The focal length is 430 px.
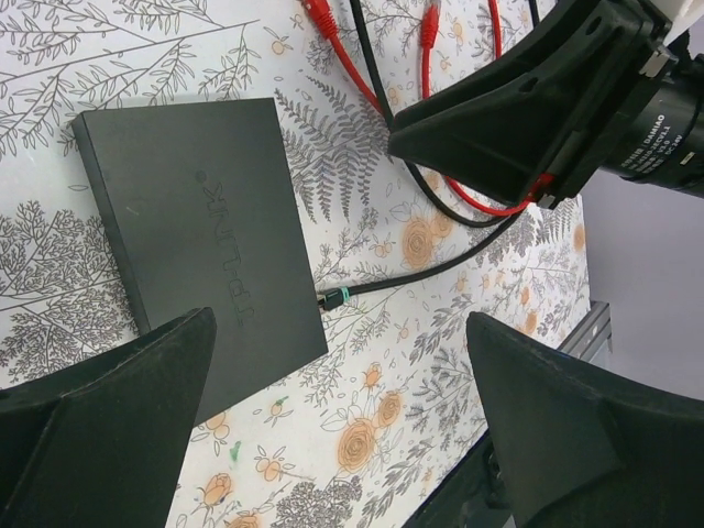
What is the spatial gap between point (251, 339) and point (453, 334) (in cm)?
23.9

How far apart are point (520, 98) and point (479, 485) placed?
16.47 inches

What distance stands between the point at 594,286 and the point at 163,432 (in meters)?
0.749

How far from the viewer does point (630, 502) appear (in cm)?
6.7

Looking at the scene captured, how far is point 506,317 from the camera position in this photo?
1.594 feet

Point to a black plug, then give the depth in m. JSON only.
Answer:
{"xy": [333, 297], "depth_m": 0.290}

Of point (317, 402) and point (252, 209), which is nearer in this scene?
point (252, 209)

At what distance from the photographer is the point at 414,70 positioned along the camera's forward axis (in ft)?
1.169

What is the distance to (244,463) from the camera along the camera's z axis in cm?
27.2

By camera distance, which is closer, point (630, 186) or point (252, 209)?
point (252, 209)

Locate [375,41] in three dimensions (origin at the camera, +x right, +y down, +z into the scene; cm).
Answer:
(2.4, -17.2, 32.5)

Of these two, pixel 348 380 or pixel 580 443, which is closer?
pixel 580 443

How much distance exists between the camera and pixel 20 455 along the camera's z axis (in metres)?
0.061

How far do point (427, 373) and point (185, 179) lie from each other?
0.276 m

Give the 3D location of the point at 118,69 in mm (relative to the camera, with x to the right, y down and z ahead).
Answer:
(-111, -98, 211)

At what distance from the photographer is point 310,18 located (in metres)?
0.284

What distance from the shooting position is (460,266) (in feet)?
1.372

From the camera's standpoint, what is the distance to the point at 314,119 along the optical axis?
292 mm
